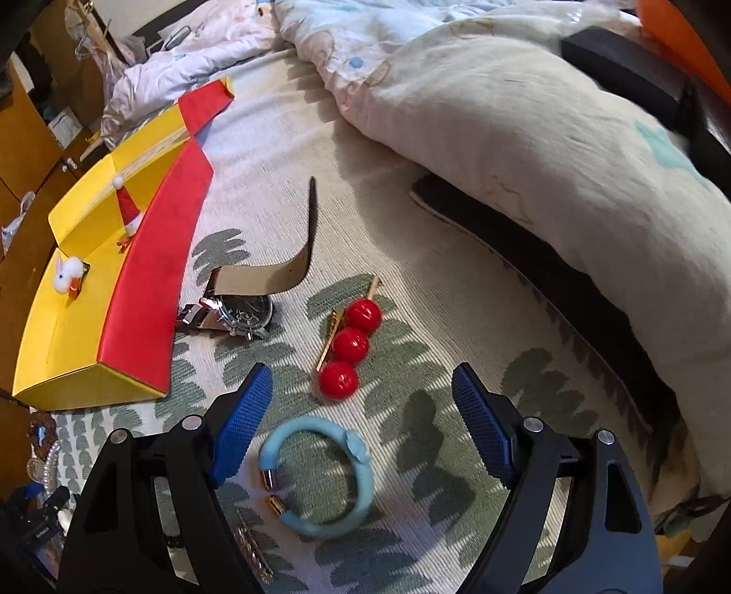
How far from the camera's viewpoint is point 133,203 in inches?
8.76

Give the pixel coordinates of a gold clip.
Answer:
(251,548)

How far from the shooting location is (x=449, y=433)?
12.1 cm

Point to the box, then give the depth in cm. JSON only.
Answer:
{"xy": [146, 291], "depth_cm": 14.0}

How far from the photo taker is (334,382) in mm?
126

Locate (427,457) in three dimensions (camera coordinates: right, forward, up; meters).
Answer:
(0.032, 0.116, -0.078)

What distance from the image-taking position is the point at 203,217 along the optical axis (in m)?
0.227

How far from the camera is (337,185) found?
0.220 metres

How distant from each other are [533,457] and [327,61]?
408 millimetres

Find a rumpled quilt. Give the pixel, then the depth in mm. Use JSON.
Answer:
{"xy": [547, 136], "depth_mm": 88}

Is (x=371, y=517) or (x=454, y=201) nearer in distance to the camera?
(x=371, y=517)

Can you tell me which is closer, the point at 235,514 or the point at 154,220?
the point at 235,514

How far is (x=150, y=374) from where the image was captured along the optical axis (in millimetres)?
125

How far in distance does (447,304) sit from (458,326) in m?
0.015

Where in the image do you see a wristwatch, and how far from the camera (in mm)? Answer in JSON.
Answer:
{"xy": [241, 311], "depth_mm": 148}

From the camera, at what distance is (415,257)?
17.9 cm

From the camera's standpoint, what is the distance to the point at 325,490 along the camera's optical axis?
0.113m

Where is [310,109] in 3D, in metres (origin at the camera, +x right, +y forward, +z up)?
(-0.061, 0.291, 0.225)

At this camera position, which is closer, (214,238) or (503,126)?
(503,126)

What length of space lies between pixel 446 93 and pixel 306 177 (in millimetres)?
142

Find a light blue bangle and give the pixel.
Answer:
(319,476)

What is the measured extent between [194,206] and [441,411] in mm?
256
